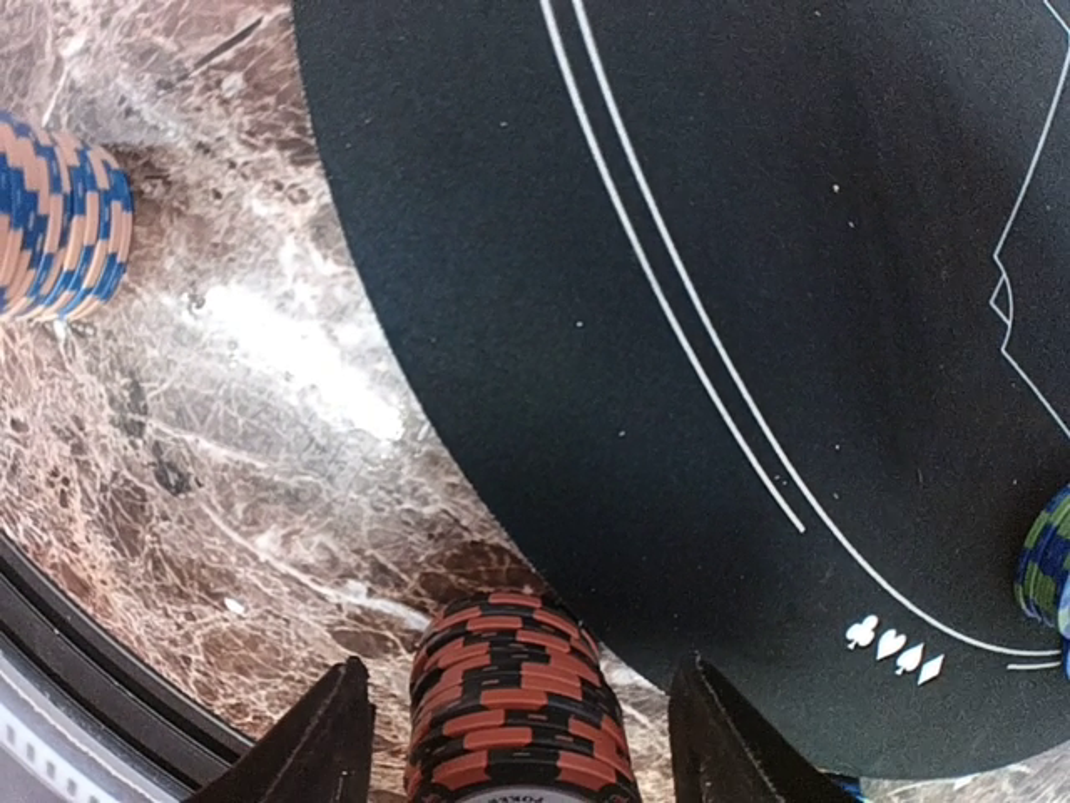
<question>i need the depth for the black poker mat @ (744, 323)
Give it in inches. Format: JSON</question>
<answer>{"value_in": 3.7}</answer>
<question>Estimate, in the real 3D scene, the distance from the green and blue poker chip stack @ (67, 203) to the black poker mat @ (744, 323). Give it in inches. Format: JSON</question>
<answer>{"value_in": 4.9}</answer>
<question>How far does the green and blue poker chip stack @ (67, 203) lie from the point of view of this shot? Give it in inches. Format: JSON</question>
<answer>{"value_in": 3.0}</answer>
